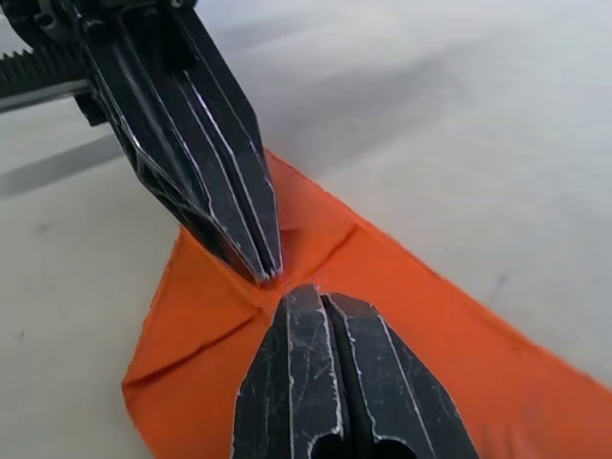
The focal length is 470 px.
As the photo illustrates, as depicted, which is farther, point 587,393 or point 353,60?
point 353,60

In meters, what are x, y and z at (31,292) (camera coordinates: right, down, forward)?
(-0.065, 0.015, 0.109)

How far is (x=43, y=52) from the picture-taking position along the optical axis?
0.369 ft

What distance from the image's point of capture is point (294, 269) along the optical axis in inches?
4.43

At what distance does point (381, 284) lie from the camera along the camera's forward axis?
0.113 metres

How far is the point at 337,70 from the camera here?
0.170 meters

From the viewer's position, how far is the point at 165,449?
88mm

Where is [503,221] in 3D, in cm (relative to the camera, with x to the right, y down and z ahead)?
(5.0, -0.2, 12.1)

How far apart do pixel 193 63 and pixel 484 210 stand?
0.270ft

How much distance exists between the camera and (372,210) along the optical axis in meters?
0.125

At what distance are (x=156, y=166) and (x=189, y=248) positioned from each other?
0.024 m

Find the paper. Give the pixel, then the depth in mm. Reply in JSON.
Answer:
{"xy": [213, 376], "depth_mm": 100}

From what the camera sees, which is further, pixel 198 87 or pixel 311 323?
pixel 198 87

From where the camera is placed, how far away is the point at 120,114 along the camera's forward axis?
0.103 metres

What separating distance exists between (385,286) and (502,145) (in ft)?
0.202

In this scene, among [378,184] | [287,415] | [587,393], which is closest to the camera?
[287,415]

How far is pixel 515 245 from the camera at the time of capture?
11.6 cm

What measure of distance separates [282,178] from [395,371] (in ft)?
0.252
